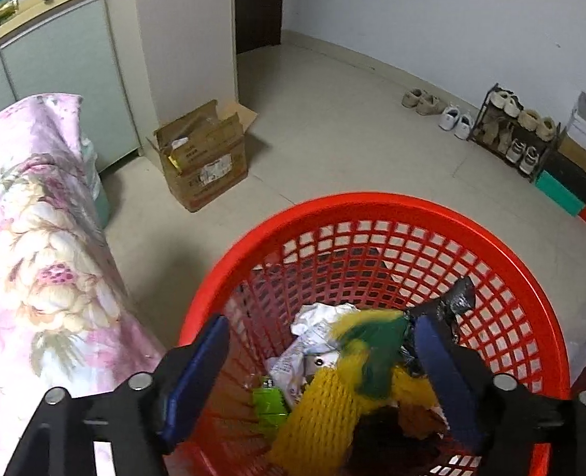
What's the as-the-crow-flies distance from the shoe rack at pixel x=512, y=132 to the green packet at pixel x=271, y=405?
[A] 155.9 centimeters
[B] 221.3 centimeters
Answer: A
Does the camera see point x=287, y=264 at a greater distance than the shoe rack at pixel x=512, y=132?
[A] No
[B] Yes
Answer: A
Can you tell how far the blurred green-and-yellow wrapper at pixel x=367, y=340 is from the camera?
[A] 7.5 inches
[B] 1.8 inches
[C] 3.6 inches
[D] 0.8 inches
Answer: A
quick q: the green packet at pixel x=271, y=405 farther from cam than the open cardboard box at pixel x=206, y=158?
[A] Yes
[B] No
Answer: B
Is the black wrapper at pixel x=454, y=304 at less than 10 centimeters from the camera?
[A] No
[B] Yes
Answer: A
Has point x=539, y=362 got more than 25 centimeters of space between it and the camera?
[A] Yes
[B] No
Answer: B
